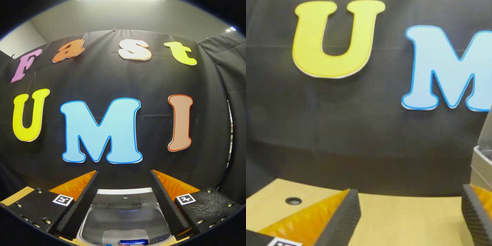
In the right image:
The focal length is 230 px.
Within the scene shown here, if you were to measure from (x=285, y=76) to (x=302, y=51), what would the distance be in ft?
0.408

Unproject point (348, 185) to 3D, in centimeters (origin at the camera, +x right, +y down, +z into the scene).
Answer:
(-8.6, 27.5, 83.3)

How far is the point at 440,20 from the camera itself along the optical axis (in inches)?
28.28

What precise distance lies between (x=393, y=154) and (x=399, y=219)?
25.9cm

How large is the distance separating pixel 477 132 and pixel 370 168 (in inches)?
16.35

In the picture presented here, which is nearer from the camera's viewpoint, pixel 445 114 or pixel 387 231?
pixel 387 231

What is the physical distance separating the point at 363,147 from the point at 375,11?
0.567 meters

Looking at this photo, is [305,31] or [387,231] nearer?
[387,231]

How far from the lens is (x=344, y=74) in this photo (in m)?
0.766

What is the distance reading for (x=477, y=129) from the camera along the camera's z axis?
72.5cm

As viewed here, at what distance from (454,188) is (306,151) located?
57.9 centimetres

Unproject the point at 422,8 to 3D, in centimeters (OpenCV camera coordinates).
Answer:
(19.2, -49.2, 72.1)

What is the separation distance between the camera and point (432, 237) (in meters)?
0.532

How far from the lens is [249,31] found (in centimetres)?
80.5

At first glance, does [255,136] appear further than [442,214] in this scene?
Yes

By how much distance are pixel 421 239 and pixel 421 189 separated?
28.1 cm

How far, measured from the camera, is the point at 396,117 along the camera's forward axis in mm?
765

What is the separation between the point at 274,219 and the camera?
0.580 m

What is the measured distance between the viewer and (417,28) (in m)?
0.720

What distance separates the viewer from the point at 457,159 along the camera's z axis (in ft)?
2.468

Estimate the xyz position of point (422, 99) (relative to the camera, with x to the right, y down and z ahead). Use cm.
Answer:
(18.4, -9.0, 75.4)
